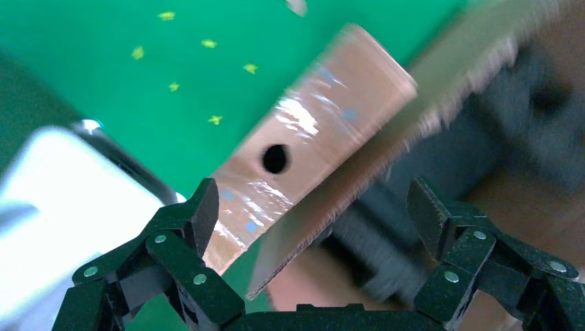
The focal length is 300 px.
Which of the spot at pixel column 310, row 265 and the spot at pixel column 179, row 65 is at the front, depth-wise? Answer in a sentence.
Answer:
Comparing how far the spot at pixel column 310, row 265 and the spot at pixel column 179, row 65 are from the camera, the nearer is the spot at pixel column 179, row 65.
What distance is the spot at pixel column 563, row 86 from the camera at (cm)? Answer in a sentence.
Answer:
The depth of the spot at pixel column 563, row 86 is 37.6 centimetres.
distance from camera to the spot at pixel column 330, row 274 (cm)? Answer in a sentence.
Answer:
The spot at pixel column 330, row 274 has a depth from the camera of 49.7 centimetres.
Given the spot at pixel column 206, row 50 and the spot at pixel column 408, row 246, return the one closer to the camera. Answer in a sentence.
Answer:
Comparing the spot at pixel column 206, row 50 and the spot at pixel column 408, row 246, the smaller distance from the camera belongs to the spot at pixel column 206, row 50.
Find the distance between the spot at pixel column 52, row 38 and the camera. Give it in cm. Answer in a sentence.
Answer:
Along the camera's viewing axis, the spot at pixel column 52, row 38 is 40.7 centimetres out.
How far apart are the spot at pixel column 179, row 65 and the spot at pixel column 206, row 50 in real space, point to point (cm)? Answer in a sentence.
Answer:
The straight-line distance between the spot at pixel column 179, row 65 and the spot at pixel column 206, row 50 is 4.4 centimetres.
